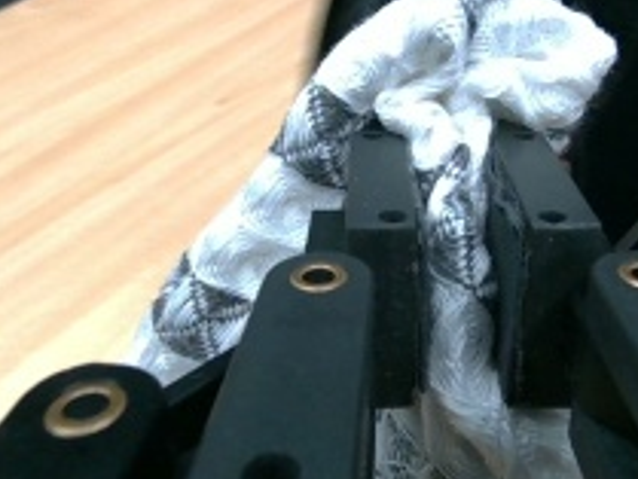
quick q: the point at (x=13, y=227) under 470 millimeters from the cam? yes
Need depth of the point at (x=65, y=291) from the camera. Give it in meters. 0.270 meters
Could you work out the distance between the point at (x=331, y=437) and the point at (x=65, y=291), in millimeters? 236 millimeters
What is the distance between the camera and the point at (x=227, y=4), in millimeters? 387 millimeters
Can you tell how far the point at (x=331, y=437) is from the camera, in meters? 0.054 meters
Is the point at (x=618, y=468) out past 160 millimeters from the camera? no
